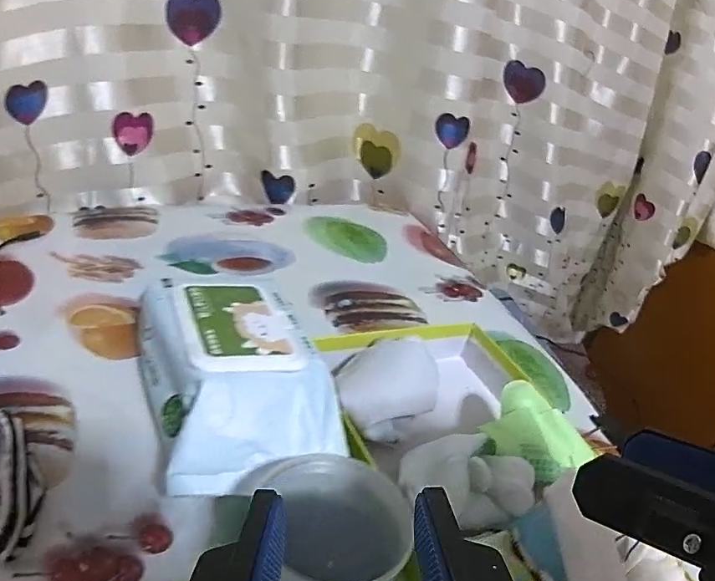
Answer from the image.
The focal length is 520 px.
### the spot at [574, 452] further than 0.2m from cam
yes

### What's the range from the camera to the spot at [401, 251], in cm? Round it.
56cm

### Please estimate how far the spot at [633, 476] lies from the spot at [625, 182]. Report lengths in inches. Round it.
35in

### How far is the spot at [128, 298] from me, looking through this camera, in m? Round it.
0.39m

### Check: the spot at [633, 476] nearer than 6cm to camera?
no

